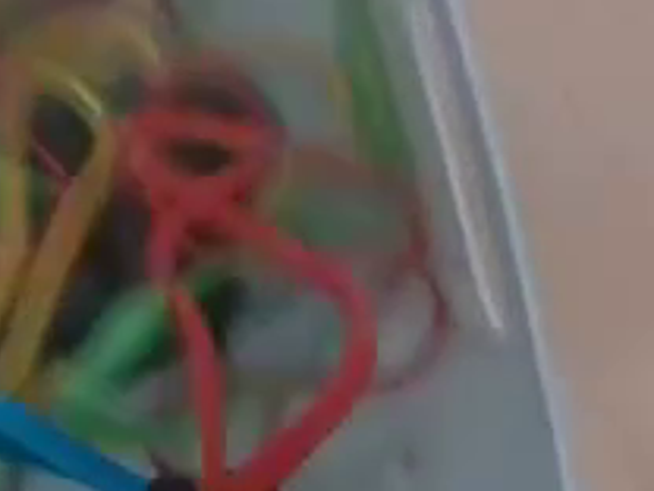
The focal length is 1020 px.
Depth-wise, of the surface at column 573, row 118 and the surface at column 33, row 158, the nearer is the surface at column 33, row 158.
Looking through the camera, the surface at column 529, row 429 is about 15.7 cm away.
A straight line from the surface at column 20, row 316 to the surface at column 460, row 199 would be 9.5 cm long.
